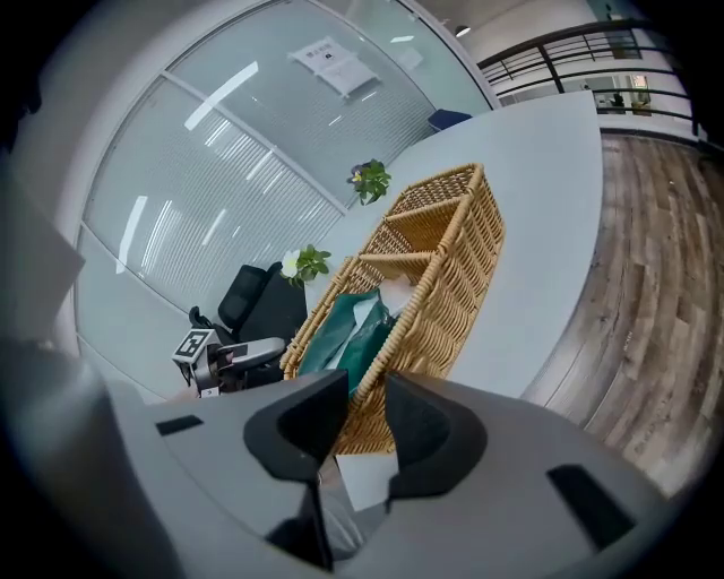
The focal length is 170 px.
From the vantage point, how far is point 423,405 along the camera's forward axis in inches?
2.59

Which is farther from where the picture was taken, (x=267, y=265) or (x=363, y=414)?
(x=267, y=265)

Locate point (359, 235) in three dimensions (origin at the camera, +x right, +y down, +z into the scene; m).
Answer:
(-0.027, -0.162, 0.533)

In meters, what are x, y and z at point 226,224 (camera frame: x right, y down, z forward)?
(-0.753, -0.331, 0.733)

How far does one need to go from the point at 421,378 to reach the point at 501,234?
183 millimetres

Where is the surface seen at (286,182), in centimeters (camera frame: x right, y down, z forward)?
(-43.6, -56.0, 79.0)

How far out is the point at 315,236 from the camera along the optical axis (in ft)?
3.073

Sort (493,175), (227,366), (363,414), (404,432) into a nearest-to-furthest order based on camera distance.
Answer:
(404,432) < (363,414) < (227,366) < (493,175)

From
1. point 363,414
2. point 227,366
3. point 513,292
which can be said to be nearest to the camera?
point 363,414

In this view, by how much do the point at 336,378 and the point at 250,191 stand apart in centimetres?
103.9

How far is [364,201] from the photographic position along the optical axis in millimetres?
432

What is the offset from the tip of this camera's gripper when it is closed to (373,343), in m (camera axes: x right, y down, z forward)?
(0.013, -0.001, 0.045)

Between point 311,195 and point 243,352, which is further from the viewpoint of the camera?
point 311,195

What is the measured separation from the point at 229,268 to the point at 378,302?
3.332 feet

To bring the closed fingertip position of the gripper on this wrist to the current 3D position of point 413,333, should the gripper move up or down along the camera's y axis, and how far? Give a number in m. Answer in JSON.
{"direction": "up", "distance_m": 0.022}

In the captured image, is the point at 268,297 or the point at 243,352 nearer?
the point at 243,352

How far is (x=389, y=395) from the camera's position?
0.313ft

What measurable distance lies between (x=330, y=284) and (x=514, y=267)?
8.14 inches

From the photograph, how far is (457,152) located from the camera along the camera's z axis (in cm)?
37.9

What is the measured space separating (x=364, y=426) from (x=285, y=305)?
82.4cm

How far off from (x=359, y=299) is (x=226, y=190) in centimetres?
102.1

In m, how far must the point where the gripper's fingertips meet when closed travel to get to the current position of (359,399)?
0.022

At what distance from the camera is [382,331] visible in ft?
0.503

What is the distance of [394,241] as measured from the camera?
8.89 inches

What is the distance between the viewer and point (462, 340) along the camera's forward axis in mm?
143

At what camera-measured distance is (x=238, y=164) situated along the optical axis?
2.157 feet

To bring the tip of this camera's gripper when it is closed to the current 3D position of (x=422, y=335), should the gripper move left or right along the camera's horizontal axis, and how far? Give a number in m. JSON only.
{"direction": "right", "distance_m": 0.046}
